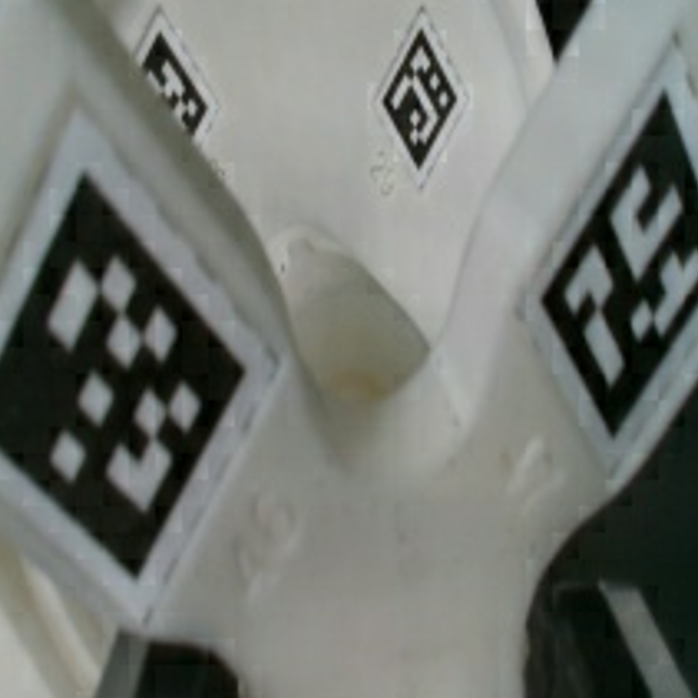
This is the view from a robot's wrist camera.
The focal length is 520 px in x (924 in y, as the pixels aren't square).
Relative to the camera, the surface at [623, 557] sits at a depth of 9 inches.
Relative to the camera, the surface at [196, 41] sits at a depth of 5 inches.
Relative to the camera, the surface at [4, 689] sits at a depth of 6 inches.
